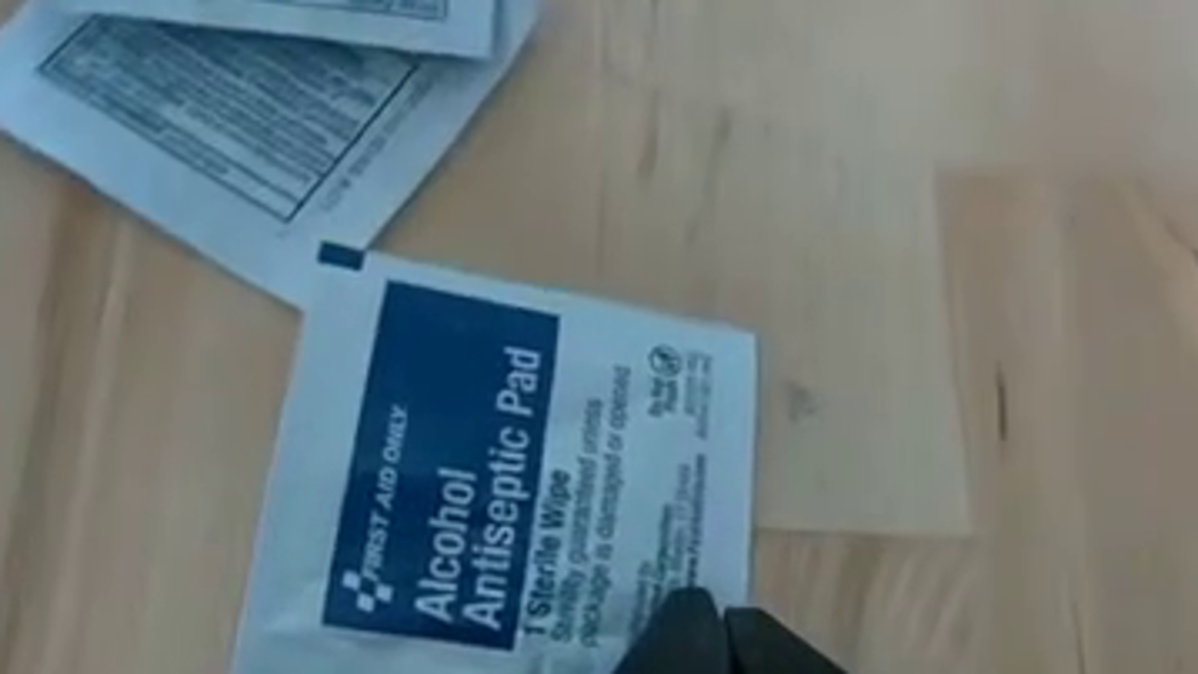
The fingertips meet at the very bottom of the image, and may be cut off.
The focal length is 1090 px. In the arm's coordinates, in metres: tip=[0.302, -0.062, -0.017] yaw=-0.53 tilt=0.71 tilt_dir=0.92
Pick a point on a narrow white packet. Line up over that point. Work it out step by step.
Narrow white packet: pixel (515, 448)
Going straight down, the gripper lands at: (716, 666)
Offset right in the picture ≈ -0.023 m
Offset up in the picture ≈ 0.024 m
Picture right, in the arm's axes = (cos(yaw), sin(yaw)) = (cos(-0.53), sin(-0.53)) = (0.863, -0.506)
Picture up, in the arm's axes = (-sin(yaw), cos(yaw)) = (0.506, 0.863)
Move = offset right × picture right + offset up × picture up = -0.023 × (0.863, -0.506) + 0.024 × (0.506, 0.863) = (-0.008, 0.032) m
New position = tip + move = (0.302, -0.062) + (-0.008, 0.032) = (0.294, -0.030) m
Length of the move = √((-0.008)² + 0.032²) = 0.033 m
Lined up before moving (within 0.02 m)? 0.033 ≥ 0.02, so no
